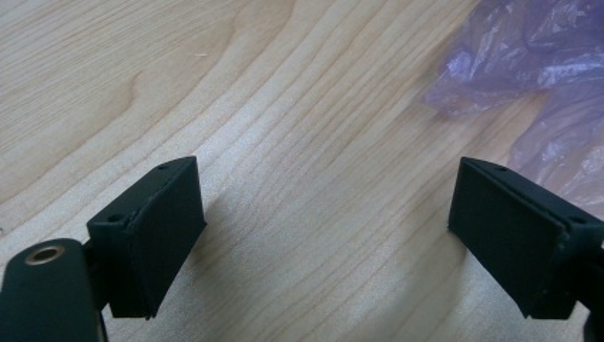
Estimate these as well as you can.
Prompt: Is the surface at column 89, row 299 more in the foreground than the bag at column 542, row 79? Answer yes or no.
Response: yes

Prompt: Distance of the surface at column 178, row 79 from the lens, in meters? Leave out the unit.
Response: 0.128

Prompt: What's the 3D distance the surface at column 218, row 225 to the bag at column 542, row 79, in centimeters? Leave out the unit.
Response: 12.7

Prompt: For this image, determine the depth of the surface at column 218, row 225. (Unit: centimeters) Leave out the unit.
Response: 10.3

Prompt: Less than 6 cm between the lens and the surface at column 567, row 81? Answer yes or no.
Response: no

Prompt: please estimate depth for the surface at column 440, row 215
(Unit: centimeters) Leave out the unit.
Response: 10.4

